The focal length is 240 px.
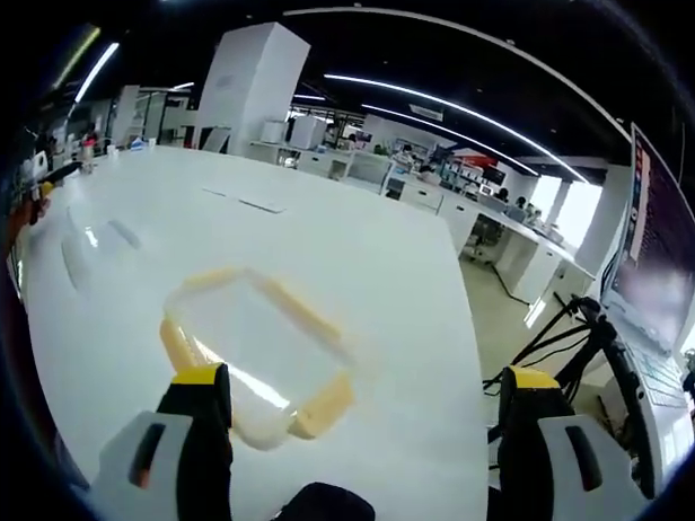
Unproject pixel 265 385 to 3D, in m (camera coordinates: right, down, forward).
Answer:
(-0.075, 0.110, 0.184)

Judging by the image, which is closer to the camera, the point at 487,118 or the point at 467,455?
the point at 467,455

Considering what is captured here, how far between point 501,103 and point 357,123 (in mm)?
3571

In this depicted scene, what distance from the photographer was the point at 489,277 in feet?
9.263

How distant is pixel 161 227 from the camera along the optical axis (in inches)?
14.39

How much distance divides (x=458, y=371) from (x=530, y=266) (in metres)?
2.809

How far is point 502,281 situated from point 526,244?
611 millimetres

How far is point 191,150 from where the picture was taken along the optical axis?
131.9 cm

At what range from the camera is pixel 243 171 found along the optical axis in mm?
891

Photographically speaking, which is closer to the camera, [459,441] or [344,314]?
[459,441]

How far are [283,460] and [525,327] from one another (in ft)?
8.802

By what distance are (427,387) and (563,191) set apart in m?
6.076

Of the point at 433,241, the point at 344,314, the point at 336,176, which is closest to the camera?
the point at 344,314

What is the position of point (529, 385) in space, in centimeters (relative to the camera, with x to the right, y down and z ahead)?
(7.6, 5.3, 6.9)

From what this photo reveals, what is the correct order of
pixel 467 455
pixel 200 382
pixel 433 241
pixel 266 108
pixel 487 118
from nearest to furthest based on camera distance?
pixel 200 382 < pixel 467 455 < pixel 433 241 < pixel 266 108 < pixel 487 118

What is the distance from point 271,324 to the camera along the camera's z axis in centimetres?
25.2

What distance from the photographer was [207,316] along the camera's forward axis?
231 millimetres

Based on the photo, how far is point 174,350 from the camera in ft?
0.568

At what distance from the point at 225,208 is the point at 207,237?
166mm

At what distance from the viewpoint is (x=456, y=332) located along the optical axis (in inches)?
12.41

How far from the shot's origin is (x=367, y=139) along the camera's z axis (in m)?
5.525

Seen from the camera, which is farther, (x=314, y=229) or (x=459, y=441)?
(x=314, y=229)

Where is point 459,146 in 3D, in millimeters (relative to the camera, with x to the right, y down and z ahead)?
(2820, -2983, 5126)
